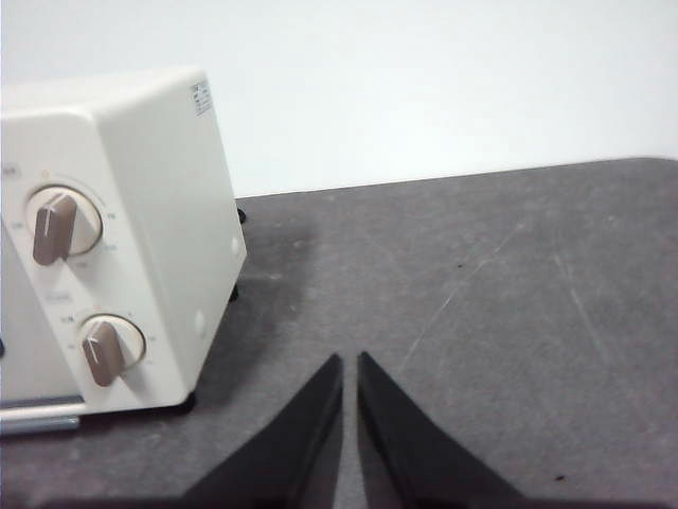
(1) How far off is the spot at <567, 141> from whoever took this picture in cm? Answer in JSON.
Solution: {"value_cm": 70.6}
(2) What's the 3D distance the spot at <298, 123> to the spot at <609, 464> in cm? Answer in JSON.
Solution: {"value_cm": 55.9}
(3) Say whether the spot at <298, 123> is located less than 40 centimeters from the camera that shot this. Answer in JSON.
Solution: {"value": false}
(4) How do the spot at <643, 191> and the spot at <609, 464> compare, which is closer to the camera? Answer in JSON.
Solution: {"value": "spot at <609, 464>"}
